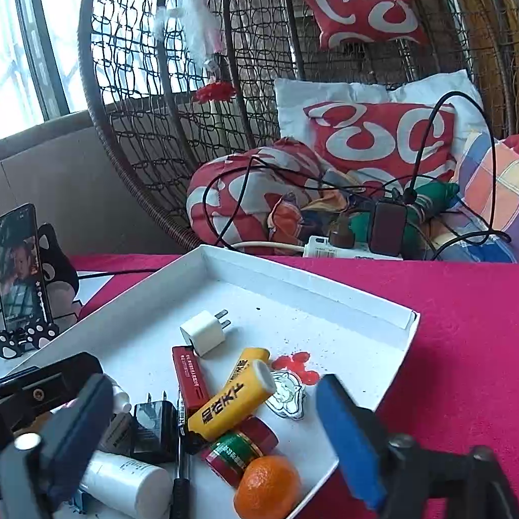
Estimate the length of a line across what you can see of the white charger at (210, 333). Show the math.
Physical size ≈ 3.2 cm
Endpoints: (198, 314), (217, 345)
Size in pixels = √((217 - 198)² + (345 - 314)²) = 36 px
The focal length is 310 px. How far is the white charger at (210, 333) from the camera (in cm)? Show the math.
Depth = focal length · physical size / size in pixels = 310 · 3.2 / 36 = 27.6 cm
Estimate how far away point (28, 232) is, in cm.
32.2
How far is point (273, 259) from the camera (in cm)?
37.9
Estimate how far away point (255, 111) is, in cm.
70.9
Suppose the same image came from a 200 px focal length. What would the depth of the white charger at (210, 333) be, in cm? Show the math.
Depth = focal length · physical size / size in pixels = 200 · 3.2 / 36 = 17.8 cm
